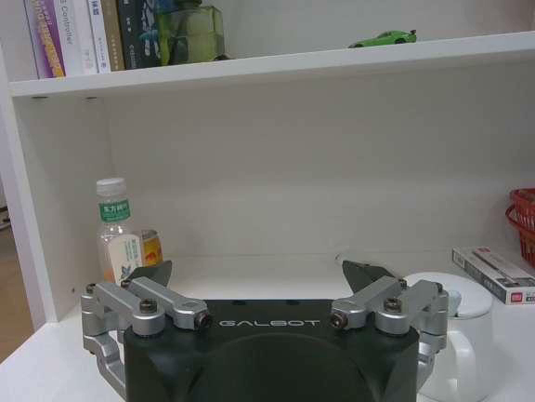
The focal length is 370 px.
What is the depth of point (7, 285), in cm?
240.8
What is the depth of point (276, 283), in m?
0.612
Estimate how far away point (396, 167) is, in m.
0.648
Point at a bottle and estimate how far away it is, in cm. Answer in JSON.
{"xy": [191, 30], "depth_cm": 52.7}
